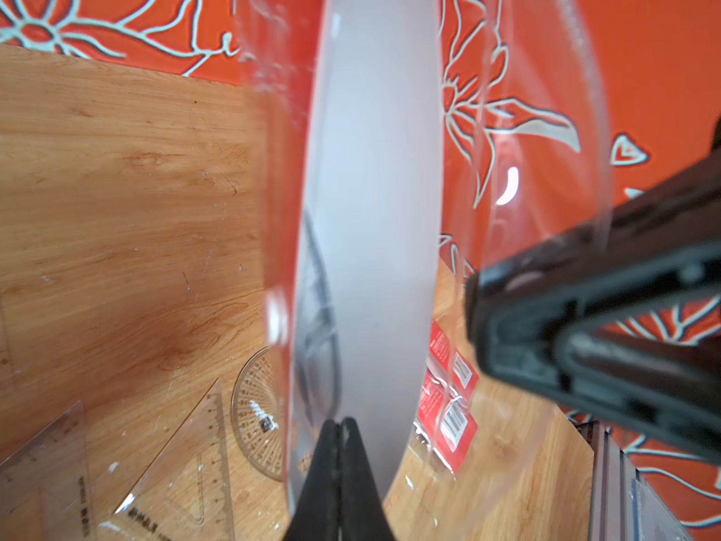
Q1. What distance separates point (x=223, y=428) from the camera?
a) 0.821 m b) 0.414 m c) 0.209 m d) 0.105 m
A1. c)

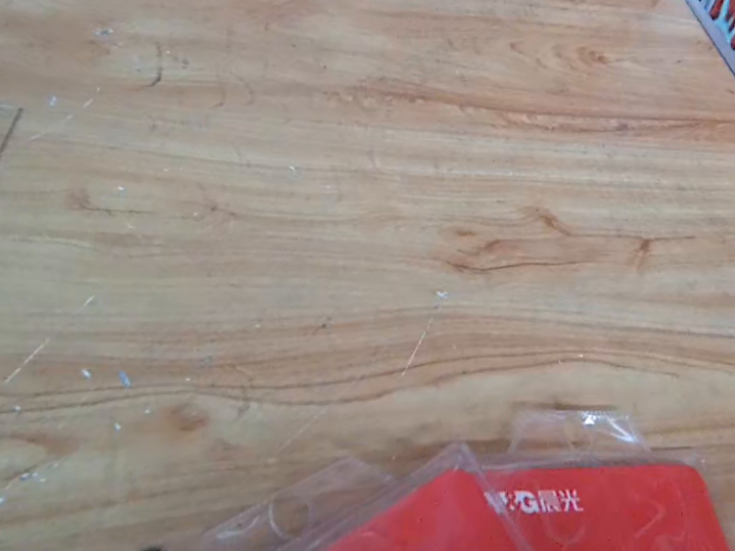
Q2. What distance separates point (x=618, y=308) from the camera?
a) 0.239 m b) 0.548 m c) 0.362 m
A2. a)

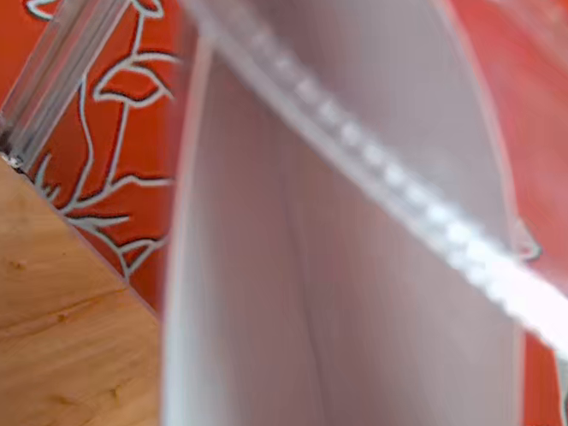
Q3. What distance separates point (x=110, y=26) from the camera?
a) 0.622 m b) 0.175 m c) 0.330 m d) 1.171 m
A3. a)

